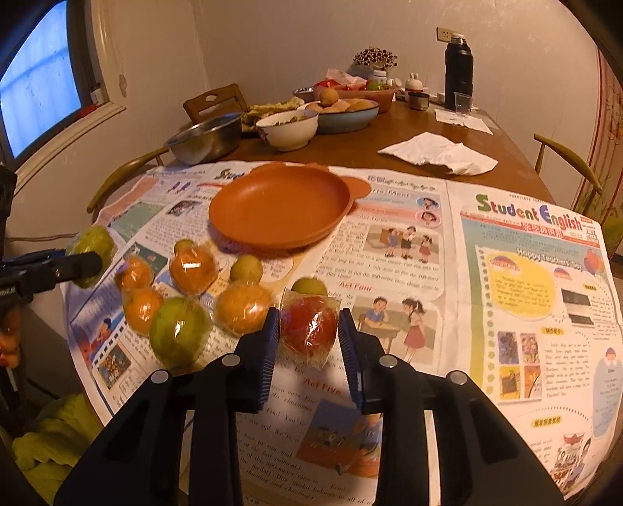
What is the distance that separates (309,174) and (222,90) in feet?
4.043

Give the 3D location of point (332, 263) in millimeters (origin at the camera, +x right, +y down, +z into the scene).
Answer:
(20, 6, 196)

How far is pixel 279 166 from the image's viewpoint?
0.285 meters

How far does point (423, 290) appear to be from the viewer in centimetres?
16.3

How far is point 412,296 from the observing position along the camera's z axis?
162mm

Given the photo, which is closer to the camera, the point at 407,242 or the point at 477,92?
the point at 407,242

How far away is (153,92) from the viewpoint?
2.646 feet

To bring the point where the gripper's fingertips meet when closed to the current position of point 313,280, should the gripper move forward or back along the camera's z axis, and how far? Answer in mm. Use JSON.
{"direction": "forward", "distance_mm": 29}

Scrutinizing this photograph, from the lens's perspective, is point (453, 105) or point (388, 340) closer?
point (388, 340)

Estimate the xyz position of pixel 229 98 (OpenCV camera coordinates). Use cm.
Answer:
(-44.4, -88.8, 107.6)

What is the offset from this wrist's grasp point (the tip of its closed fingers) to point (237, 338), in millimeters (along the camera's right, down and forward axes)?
(-52, 22, 29)

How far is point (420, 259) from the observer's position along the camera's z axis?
0.185 meters

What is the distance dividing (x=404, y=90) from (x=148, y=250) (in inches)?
36.54

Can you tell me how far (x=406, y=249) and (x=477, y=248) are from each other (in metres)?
0.074

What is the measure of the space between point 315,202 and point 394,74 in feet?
3.387

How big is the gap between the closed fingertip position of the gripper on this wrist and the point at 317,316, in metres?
0.021

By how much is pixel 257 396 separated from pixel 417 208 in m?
0.235

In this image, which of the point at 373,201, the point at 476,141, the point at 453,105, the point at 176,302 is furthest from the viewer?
the point at 453,105

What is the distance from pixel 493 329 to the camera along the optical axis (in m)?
0.128

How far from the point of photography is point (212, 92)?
39.20 inches

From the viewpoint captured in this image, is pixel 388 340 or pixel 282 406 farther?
pixel 388 340

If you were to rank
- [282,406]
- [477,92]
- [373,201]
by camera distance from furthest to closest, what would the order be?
[477,92] > [373,201] > [282,406]

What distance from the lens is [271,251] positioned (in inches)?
8.50

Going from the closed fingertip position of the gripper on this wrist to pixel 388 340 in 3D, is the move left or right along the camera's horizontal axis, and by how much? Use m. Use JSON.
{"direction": "right", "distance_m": 0.050}

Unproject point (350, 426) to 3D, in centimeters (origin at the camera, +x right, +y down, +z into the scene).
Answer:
(2.4, 9.5, 10.8)

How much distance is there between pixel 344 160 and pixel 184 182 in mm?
283

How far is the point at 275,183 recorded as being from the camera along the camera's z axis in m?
0.282
